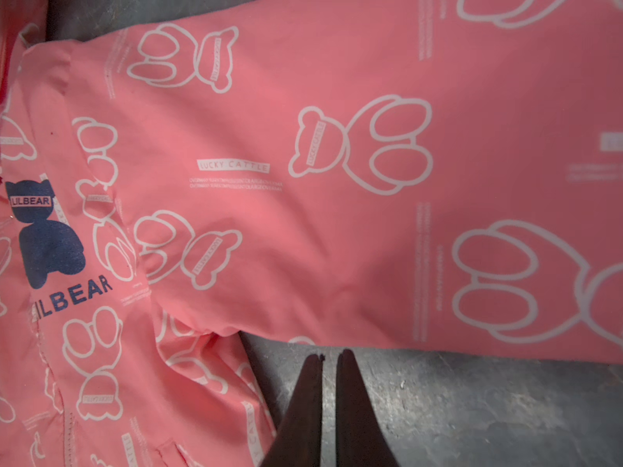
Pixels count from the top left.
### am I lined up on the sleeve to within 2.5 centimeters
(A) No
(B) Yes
A

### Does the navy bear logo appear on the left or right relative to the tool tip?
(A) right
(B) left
B

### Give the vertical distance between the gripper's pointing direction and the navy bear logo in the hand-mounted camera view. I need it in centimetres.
0.2 centimeters up

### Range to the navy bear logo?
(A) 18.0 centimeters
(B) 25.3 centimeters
A

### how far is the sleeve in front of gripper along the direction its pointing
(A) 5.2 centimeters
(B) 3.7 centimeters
A

